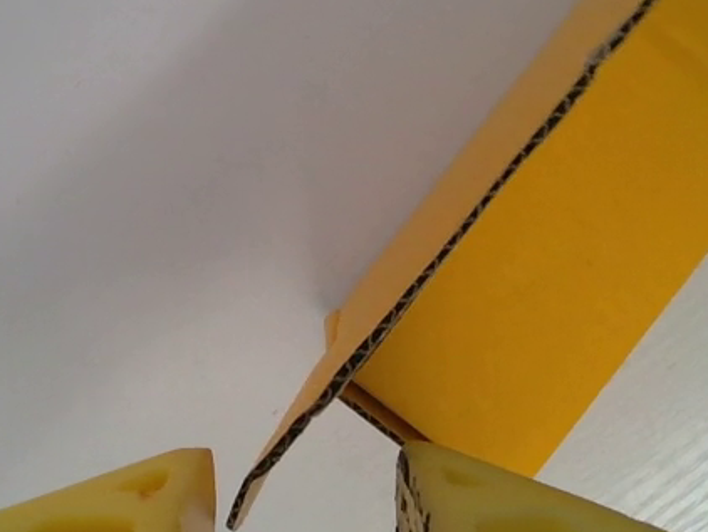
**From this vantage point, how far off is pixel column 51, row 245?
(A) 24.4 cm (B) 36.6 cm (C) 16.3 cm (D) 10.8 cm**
(A) 24.4 cm

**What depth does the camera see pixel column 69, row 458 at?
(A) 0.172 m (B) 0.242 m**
(B) 0.242 m

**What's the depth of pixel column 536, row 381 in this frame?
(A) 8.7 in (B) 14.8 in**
(A) 8.7 in

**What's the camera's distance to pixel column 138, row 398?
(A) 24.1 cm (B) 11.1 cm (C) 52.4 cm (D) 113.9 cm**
(A) 24.1 cm

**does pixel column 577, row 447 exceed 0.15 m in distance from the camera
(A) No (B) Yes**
(B) Yes

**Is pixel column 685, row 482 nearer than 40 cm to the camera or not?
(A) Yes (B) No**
(A) Yes

